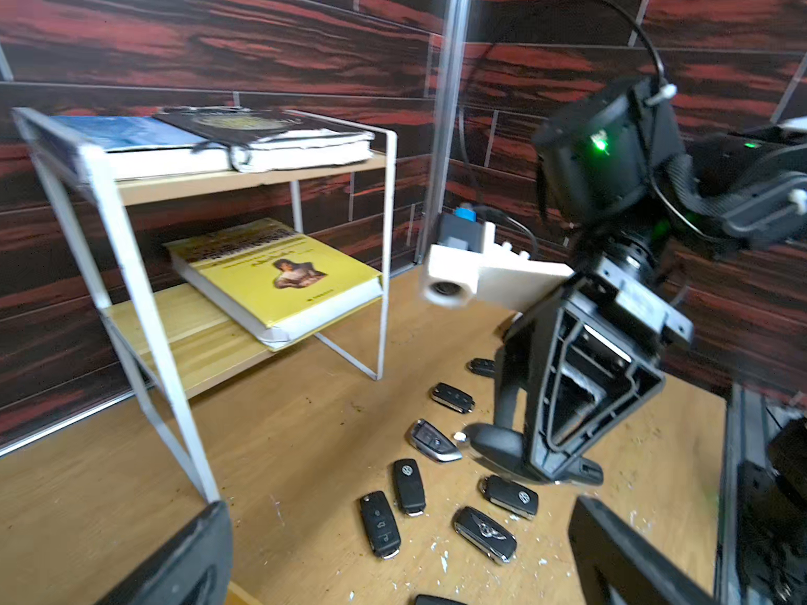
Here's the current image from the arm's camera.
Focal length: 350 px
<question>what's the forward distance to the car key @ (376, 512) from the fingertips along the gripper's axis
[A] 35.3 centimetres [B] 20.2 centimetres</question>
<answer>B</answer>
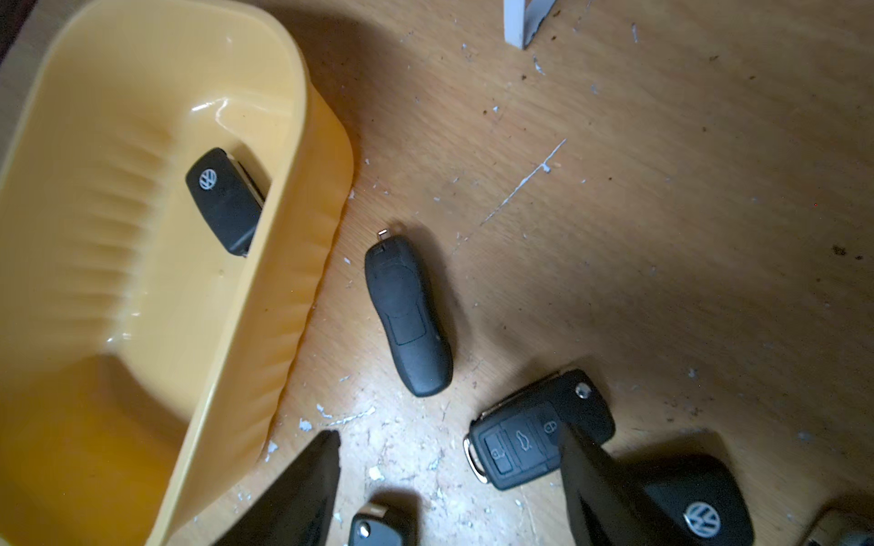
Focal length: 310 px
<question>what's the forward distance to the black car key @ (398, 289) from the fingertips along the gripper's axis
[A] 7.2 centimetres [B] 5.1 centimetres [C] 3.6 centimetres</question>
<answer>A</answer>
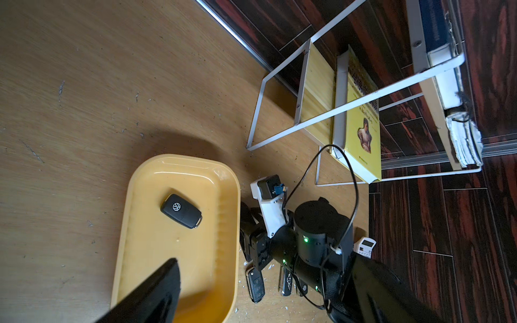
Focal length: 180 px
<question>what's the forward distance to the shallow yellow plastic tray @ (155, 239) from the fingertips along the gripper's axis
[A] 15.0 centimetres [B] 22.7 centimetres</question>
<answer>A</answer>
